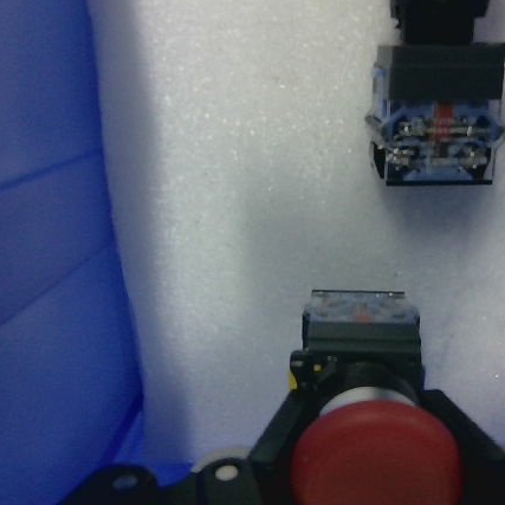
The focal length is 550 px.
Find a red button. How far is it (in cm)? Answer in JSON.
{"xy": [374, 452], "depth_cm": 11.9}
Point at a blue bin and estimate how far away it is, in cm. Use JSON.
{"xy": [40, 389], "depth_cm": 15.0}
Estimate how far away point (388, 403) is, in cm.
12.4
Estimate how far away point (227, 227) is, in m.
0.192
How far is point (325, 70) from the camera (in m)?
0.180
